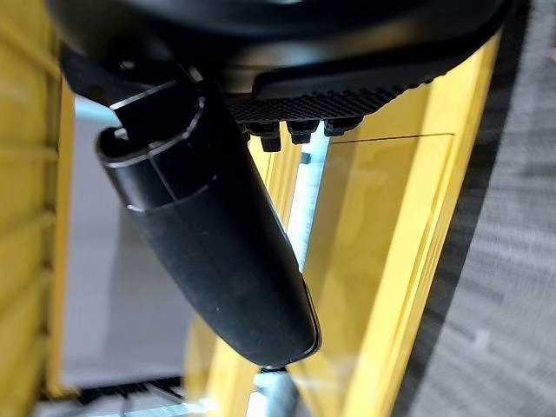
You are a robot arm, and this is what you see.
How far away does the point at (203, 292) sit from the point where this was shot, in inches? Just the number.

2.6

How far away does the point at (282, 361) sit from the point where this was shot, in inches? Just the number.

3.2

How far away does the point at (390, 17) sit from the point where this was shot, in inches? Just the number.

1.7

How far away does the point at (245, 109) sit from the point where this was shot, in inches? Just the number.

2.9

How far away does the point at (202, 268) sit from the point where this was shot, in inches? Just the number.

2.5

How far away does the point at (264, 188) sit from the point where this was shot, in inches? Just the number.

2.7

